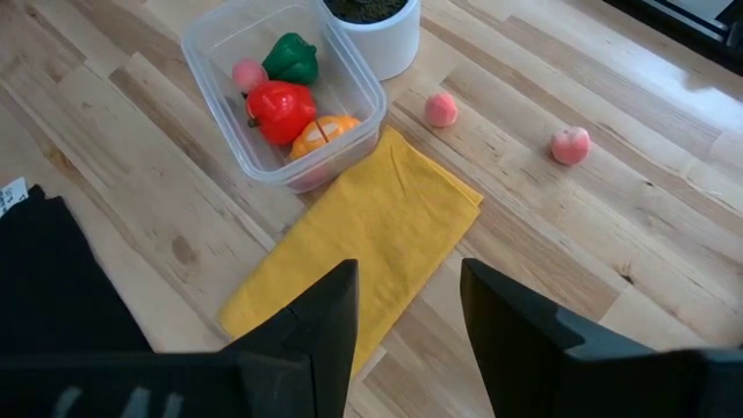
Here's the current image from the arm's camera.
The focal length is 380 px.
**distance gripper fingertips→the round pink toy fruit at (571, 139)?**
27.7 centimeters

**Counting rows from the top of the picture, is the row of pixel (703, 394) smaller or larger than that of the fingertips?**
larger

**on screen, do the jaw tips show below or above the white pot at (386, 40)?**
below

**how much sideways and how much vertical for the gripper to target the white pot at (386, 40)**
0.5 centimeters left, 8.0 centimeters up

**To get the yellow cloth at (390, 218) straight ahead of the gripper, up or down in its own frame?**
down

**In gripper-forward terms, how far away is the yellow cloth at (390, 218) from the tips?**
21.7 centimeters

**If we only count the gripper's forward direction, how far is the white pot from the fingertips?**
26.8 centimeters

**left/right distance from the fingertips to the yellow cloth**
0.1 centimeters left

